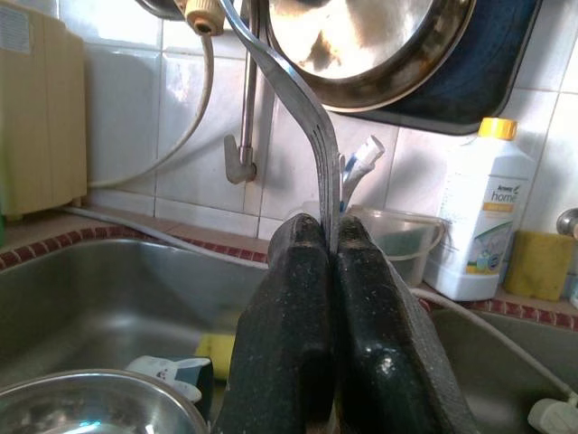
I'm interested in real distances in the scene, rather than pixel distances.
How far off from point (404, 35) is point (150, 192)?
0.453 metres

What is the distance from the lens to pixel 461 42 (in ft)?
1.451

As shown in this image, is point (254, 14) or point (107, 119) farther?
point (107, 119)

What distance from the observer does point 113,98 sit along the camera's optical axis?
0.602 m

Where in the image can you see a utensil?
[297,89]

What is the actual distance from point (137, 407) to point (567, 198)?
1.876 ft

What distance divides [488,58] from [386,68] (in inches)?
4.94

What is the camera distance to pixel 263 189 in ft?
1.915

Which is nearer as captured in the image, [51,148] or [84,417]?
[84,417]

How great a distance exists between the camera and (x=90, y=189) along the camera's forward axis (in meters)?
0.638

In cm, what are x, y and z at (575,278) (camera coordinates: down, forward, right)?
(9.1, 49.8, 39.2)

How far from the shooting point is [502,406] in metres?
0.475

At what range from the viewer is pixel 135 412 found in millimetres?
209

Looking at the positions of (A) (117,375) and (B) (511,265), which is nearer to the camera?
(A) (117,375)

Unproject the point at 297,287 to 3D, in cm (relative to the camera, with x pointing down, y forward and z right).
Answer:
(1.3, 6.4, 0.1)

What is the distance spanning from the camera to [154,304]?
0.552 metres

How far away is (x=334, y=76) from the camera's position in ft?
1.521

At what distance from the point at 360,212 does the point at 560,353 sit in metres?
0.304
